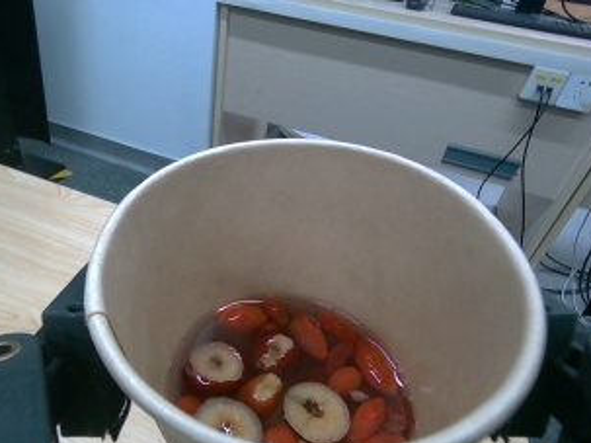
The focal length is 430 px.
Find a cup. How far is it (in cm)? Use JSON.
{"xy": [316, 225], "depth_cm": 12.3}
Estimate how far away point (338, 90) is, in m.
1.337
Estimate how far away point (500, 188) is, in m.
1.422
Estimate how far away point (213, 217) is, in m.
0.111
